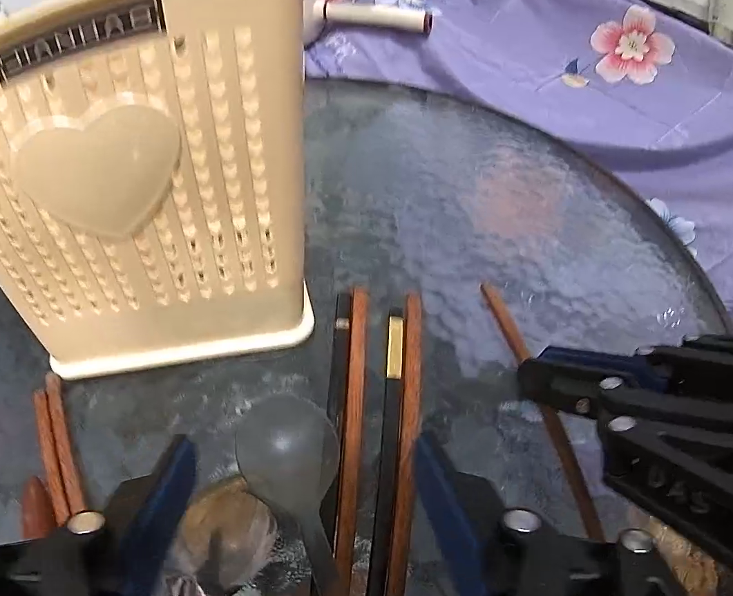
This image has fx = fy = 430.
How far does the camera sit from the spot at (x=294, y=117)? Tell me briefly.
Looks like 12.1 cm.
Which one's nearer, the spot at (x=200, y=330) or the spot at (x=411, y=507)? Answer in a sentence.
The spot at (x=411, y=507) is closer.
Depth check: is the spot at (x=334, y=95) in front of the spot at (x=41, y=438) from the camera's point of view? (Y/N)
N
